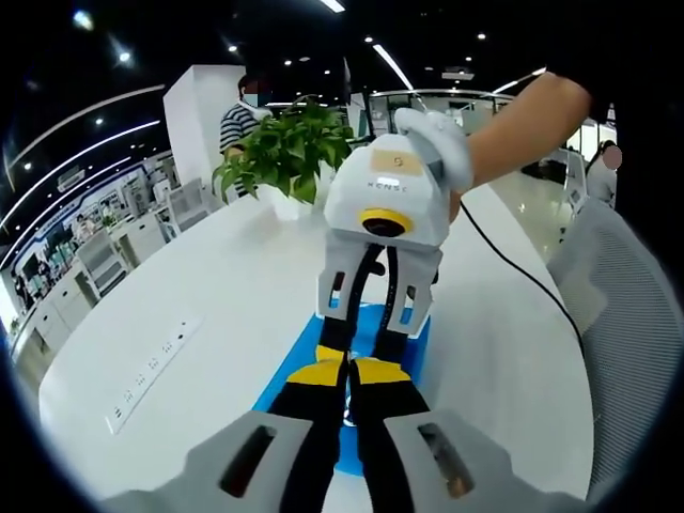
**Question:** Distance, the white pillar seen at (198, 128) to the point at (479, 247) in cm? Answer in JSON.
**Answer:** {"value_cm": 332.4}

**Question:** Distance, the point at (309, 238) to the point at (232, 375) in cm? Answer in JSON.
**Answer:** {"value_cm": 35.3}

**Question:** Distance, the point at (468, 165) to the point at (476, 141) in cm? Answer in JSON.
**Answer:** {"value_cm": 11.7}

**Question:** Distance, the point at (330, 99) to the point at (157, 220) in cm? Answer in JSON.
**Answer:** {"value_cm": 463.5}

**Question:** For the white pillar seen at (198, 128) and the point at (232, 375), which is farther from the camera? Answer in JSON.
**Answer:** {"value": "white pillar seen at (198, 128)"}

**Question:** Is the point at (157, 220) in front of the point at (330, 99), as seen from the camera? Answer in JSON.
**Answer:** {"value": true}

**Question:** How far is the point at (476, 141) from where the picture was taken in cm? Answer in JSON.
**Answer:** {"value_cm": 17.4}

